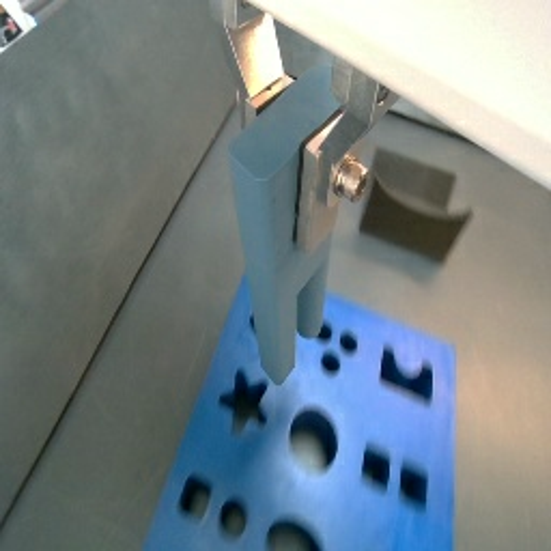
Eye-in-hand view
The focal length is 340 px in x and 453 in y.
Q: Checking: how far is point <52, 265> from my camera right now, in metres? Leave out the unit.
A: 0.340
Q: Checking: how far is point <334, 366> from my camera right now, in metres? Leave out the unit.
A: 0.340
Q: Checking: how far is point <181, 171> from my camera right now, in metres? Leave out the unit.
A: 0.481
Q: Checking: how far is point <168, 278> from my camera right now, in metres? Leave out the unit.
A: 0.420
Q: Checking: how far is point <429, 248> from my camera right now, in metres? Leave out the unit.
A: 0.449
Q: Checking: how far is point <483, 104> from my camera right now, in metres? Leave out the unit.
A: 0.066
